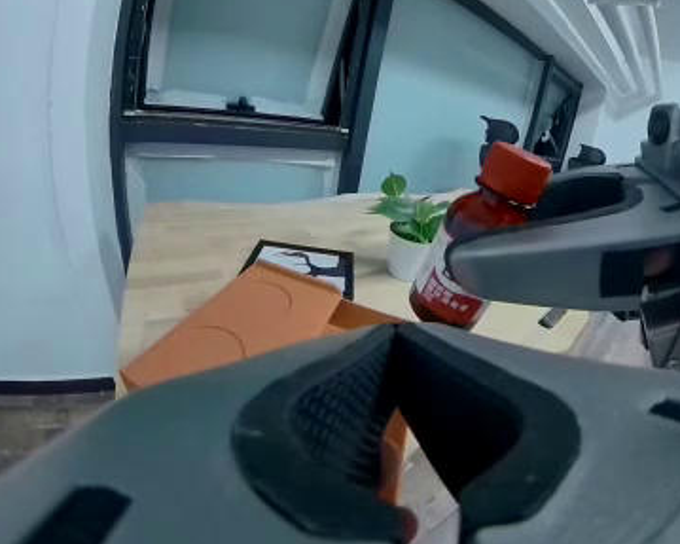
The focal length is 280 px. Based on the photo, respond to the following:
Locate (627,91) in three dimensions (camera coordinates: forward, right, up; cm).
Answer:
(194.9, 353.0, 197.8)

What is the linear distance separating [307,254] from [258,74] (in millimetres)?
924

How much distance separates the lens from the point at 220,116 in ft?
3.10

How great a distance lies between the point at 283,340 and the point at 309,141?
3.199 ft

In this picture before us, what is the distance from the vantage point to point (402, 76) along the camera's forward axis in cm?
115.9

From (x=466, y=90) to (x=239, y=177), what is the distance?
55.11 inches

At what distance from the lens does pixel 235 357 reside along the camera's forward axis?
30.9 centimetres

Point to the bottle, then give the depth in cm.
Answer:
(491, 209), 11.8 cm

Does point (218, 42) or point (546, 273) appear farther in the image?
point (218, 42)

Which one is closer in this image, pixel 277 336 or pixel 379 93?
pixel 277 336

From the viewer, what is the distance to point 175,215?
26.78 inches

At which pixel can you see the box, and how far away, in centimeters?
(247, 319), 35.5 centimeters

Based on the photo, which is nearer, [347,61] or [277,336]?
[277,336]

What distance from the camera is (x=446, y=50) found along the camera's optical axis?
1.16 metres

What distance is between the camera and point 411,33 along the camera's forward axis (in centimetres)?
103.3

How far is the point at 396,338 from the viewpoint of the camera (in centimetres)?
11.1

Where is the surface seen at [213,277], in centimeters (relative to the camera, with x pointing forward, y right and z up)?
(51.8, -22.7, -1.7)

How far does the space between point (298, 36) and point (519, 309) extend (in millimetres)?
1285

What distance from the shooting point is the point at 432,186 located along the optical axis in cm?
167.8
